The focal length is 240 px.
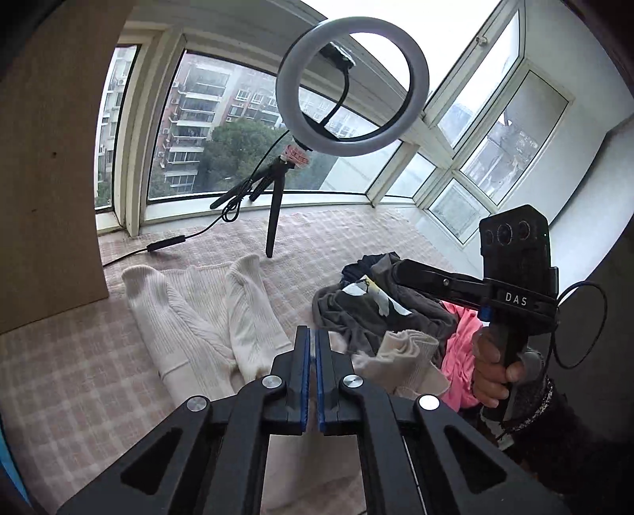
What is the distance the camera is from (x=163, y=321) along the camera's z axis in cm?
25.0

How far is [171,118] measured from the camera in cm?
28.1

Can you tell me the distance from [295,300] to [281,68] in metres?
0.37

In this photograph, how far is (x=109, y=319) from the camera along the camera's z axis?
0.23 metres

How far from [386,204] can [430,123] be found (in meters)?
0.47

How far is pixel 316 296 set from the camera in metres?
0.43

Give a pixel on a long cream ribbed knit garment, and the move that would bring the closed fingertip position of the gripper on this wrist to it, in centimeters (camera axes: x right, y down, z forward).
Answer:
(206,329), offset (-13.7, 4.3, 14.8)

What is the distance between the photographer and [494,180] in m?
1.16

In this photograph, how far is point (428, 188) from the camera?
4.623ft

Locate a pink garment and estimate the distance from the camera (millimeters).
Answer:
(459, 356), 398 millimeters

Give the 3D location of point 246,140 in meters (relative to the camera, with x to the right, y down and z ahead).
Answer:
(-0.137, -0.253, 0.425)

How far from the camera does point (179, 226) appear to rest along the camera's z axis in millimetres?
401

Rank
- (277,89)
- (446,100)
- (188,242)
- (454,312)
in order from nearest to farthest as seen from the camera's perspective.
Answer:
1. (277,89)
2. (188,242)
3. (454,312)
4. (446,100)

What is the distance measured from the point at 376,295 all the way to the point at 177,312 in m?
0.35

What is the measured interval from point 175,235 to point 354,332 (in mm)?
356

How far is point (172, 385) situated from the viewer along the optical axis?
212 millimetres

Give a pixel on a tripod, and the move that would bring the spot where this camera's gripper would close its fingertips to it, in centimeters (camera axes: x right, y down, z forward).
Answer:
[276,210], offset (-6.9, -13.7, 29.2)

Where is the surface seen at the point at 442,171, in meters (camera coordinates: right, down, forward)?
(0.813, -0.615, 1.325)

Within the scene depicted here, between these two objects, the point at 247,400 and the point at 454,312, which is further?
the point at 454,312

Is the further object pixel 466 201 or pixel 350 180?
pixel 466 201
